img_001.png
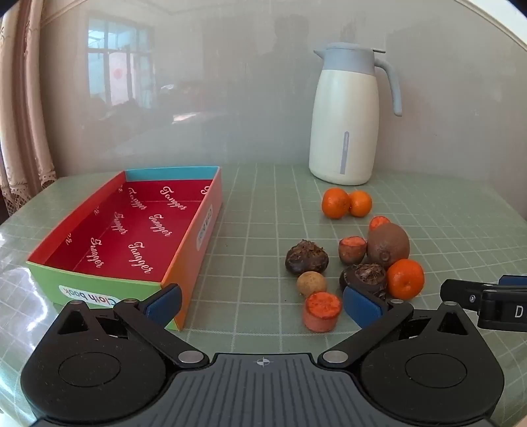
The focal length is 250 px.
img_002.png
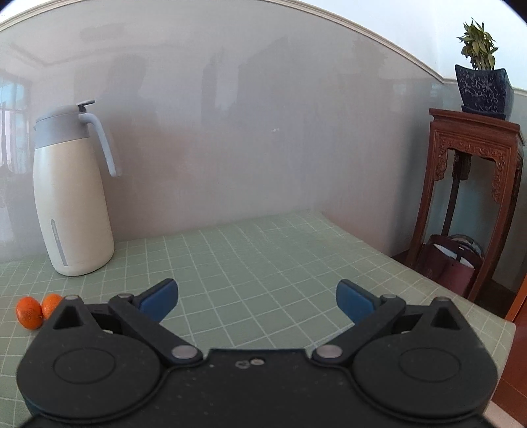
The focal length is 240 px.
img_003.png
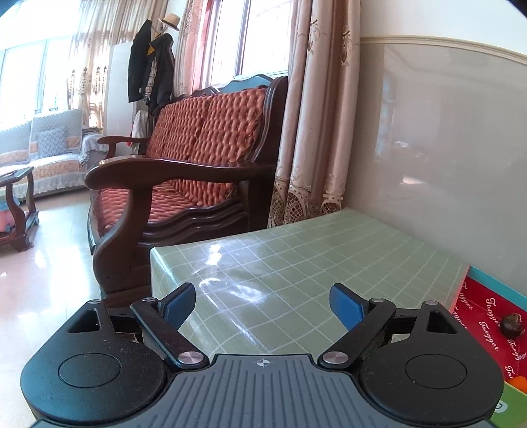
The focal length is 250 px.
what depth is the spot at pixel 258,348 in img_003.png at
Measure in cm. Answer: 21.2
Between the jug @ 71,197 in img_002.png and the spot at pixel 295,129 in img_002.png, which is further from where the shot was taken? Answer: spot at pixel 295,129 in img_002.png
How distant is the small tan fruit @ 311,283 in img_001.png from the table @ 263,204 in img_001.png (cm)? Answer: 19.0
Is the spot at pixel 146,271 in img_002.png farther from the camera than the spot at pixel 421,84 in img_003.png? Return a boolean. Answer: False
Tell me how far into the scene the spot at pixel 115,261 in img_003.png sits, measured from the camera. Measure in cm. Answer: 55.8
